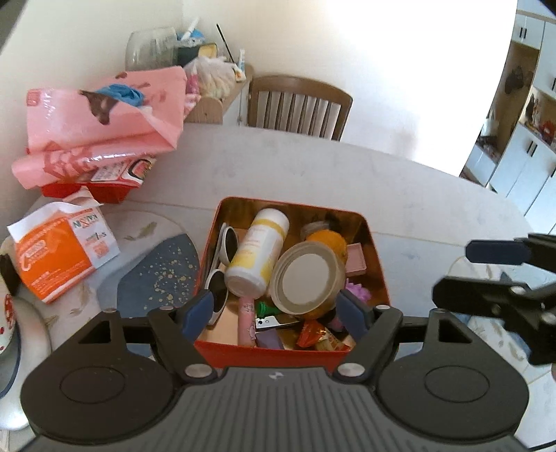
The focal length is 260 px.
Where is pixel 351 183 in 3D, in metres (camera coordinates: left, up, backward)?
(-0.147, 0.094, -0.486)

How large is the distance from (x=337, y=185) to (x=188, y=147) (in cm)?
31.4

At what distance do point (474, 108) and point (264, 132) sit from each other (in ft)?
4.210

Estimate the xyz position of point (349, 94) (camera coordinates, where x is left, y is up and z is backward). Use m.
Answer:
(-0.351, 0.657, -1.082)

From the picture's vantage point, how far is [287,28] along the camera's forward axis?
0.876 m

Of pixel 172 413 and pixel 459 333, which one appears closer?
pixel 172 413

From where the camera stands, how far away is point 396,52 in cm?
89.8

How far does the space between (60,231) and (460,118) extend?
1.647m

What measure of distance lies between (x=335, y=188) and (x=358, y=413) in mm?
450

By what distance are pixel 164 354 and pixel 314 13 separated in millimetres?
1242

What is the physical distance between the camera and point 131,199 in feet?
1.236

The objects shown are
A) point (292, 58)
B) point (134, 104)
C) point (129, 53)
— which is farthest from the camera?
point (292, 58)

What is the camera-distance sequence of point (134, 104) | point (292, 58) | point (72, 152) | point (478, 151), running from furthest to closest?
point (478, 151), point (292, 58), point (134, 104), point (72, 152)

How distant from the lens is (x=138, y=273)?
288 mm

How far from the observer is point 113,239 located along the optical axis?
0.272 meters

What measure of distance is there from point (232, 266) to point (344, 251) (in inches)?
4.88

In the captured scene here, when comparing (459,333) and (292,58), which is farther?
(292,58)

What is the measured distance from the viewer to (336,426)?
3.9cm

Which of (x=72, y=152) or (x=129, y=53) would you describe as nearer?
(x=72, y=152)

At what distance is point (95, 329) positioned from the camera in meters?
0.072

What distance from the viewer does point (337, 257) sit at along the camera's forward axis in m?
0.244

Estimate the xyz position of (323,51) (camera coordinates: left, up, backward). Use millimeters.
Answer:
(-211, 801, -945)

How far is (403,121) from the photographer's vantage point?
3.756ft
